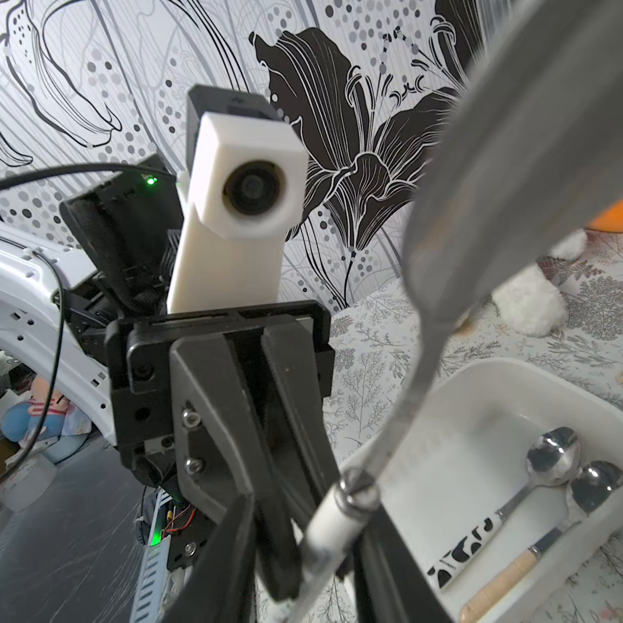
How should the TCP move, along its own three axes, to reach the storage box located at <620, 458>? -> Right: 24.5 cm / down: 12.9 cm / forward: 13.5 cm
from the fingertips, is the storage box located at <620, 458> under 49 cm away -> Yes
